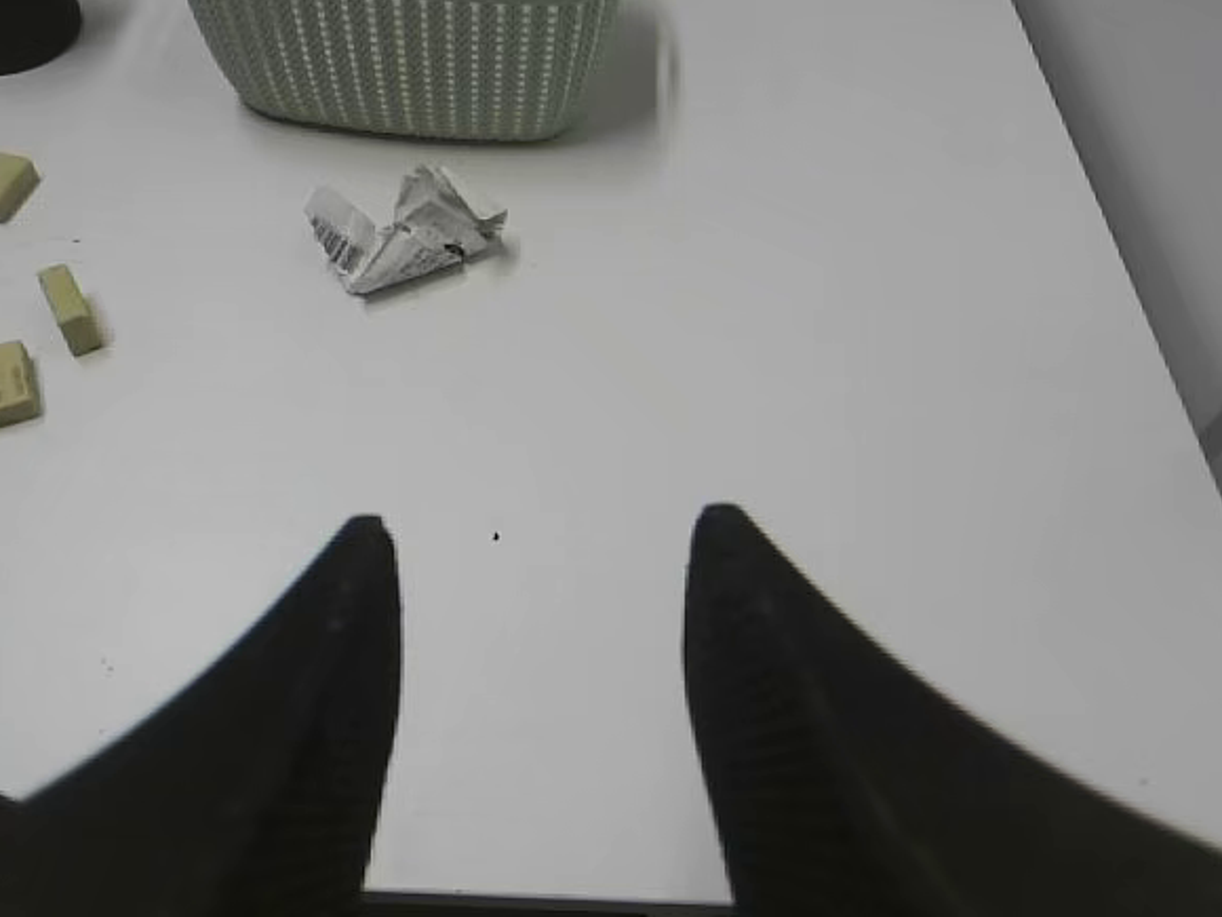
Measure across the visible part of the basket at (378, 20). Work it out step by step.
Real size ≈ 18.3 cm
Edge pixels: (199, 23), (612, 23)
Size in pixels = 612 - 199 = 413 px
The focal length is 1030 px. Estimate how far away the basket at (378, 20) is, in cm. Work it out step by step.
Depth = focal length × real size / size in pixels = 1030 × 18.3 / 413 = 45.6 cm
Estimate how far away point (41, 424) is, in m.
0.39
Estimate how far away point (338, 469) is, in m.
0.39
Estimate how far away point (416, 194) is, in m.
0.44
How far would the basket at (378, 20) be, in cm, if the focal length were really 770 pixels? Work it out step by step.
Depth = focal length × real size / size in pixels = 770 × 18.3 / 413 = 34.1 cm
